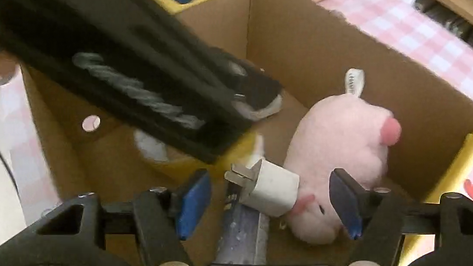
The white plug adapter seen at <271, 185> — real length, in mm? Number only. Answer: 47
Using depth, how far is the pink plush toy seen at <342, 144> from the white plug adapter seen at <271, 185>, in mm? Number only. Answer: 55
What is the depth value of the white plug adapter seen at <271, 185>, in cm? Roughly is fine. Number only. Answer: 19
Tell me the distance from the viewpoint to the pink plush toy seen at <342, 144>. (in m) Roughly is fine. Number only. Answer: 0.21
